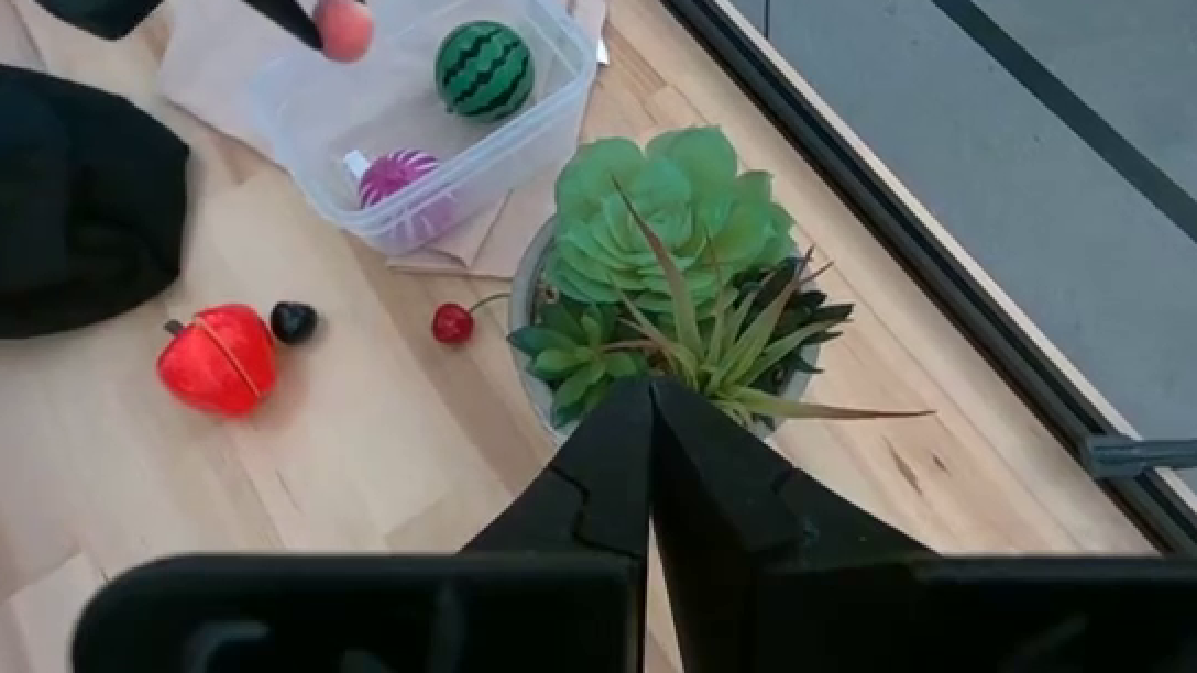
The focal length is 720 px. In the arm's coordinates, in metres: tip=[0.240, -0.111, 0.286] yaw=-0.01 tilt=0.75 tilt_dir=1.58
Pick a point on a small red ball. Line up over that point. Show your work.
Small red ball: at (452, 324)
Where the gripper would land: (619, 534)
Offset right in the image ≈ -0.093 m
Offset up in the image ≈ 0.111 m
Image right, in the arm's axes = (cos(yaw), sin(yaw)) = (cos(-0.01), sin(-0.01)) = (1.000, -0.010)
Image up, in the arm's axes = (-sin(yaw), cos(yaw)) = (0.010, 1.000)
Move = offset right * image right + offset up * image up = -0.093 * (1.000, -0.010) + 0.111 * (0.010, 1.000) = (-0.092, 0.112) m
New position = tip + move = (0.240, -0.111) + (-0.092, 0.112) = (0.148, 0.001) m
Length of the move = sqrt((-0.092)^2 + 0.112^2) = 0.145 m
Already lined up (within 0.02 m)? 0.145 >= 0.02, so no
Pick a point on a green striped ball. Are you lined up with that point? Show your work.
Green striped ball: at (487, 58)
Where the gripper would land: (619, 534)
Offset right in the image ≈ -0.074 m
Offset up in the image ≈ 0.257 m
Image right, in the arm's axes = (cos(yaw), sin(yaw)) = (cos(-0.01), sin(-0.01)) = (1.000, -0.010)
Image up, in the arm's axes = (-sin(yaw), cos(yaw)) = (0.010, 1.000)
Move = offset right * image right + offset up * image up = -0.074 * (1.000, -0.010) + 0.257 * (0.010, 1.000) = (-0.071, 0.258) m
New position = tip + move = (0.240, -0.111) + (-0.071, 0.258) = (0.169, 0.147) m
Length of the move = sqrt((-0.071)^2 + 0.258^2) = 0.268 m
Lined up (within 0.02 m)? 0.268 >= 0.02, so no
